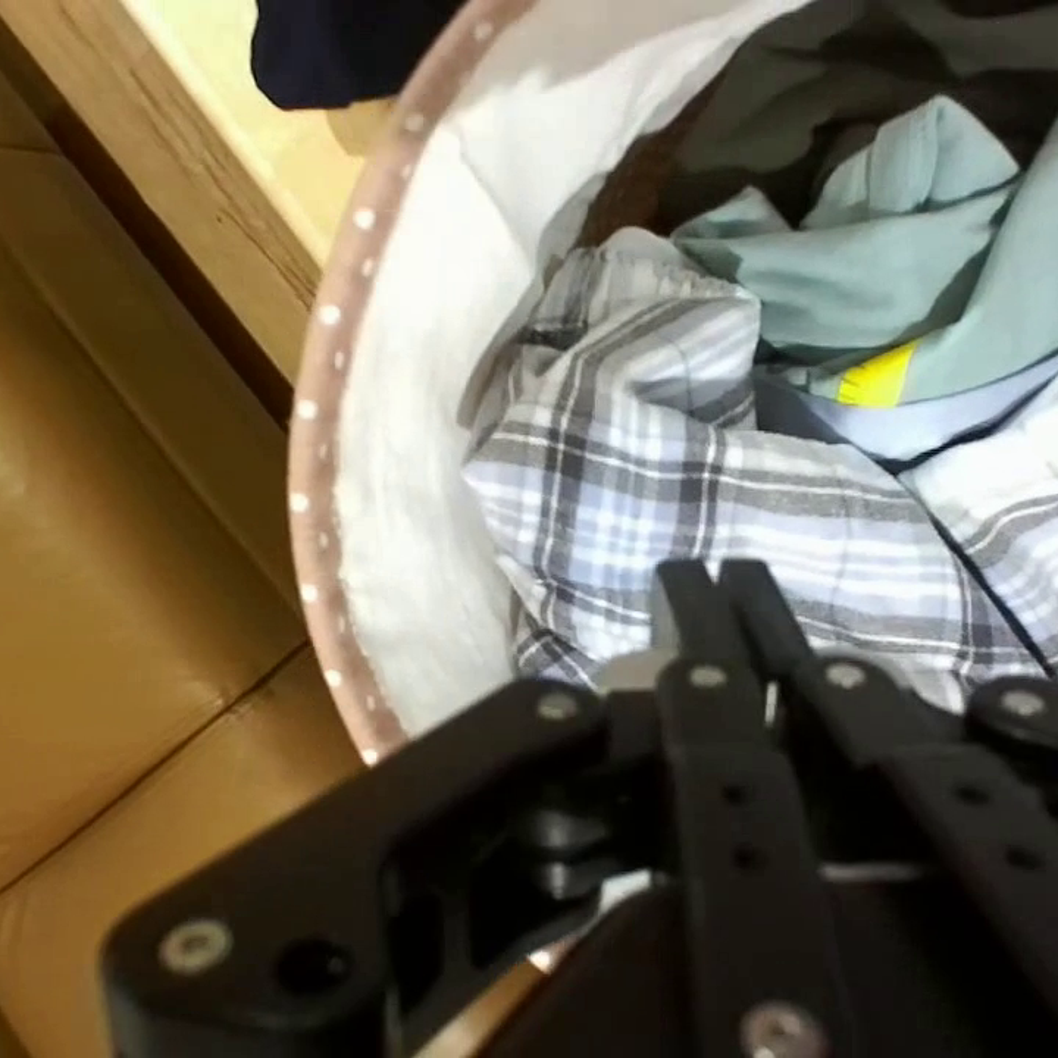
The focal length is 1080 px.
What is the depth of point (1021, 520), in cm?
38.8
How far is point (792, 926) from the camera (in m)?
0.079
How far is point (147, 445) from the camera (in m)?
0.972
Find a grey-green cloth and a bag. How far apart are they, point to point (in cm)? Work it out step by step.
Grey-green cloth: at (951, 254), depth ≈ 35.3 cm
Bag: at (520, 156), depth ≈ 32.2 cm
Gap in the image plane ≈ 14.3 cm
Depth gap = 35.3 - 32.2 = 3.1 cm
Total distance = sqrt(gap in the image plane^2 + depth gap^2) = sqrt(14.3^2 + 3.1^2) = 14.6 cm
